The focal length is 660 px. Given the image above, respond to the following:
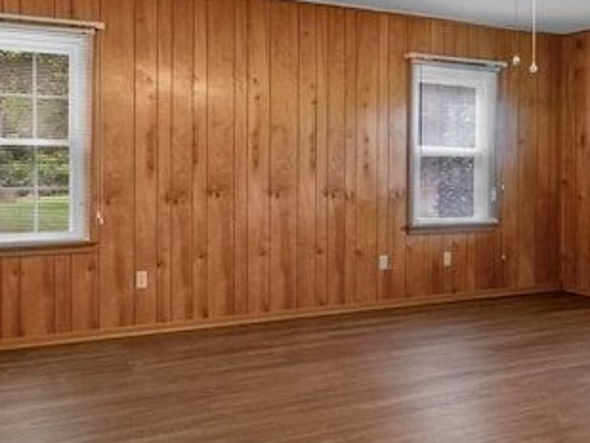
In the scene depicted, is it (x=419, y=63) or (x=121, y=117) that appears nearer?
(x=121, y=117)

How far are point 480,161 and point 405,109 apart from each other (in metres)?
0.93

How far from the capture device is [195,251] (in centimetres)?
467

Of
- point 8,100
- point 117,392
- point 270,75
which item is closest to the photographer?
point 117,392

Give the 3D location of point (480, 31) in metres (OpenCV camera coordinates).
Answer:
(1.63, -1.68, 5.71)

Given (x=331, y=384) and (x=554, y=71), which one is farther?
(x=554, y=71)

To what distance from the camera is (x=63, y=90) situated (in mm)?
4171

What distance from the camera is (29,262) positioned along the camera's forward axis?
4.15 metres

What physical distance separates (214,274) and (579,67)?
3.84m

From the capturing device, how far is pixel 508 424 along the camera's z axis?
9.90ft

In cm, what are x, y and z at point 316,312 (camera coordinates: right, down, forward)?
(16, 69, 514)

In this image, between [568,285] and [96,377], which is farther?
[568,285]

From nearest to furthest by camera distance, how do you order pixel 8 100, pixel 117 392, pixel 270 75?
1. pixel 117 392
2. pixel 8 100
3. pixel 270 75

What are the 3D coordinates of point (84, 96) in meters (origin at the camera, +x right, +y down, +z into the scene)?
(-1.38, -0.82, 4.21)

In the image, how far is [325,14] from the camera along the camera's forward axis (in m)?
4.99

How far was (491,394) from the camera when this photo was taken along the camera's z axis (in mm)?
3410

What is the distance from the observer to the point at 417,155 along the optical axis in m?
5.49

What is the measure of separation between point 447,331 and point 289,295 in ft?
3.88

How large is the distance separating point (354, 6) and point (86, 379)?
334cm

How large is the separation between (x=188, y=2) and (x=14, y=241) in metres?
1.98

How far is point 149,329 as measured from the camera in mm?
4537

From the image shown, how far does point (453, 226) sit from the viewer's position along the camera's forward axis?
569cm

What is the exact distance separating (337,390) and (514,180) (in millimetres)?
3344
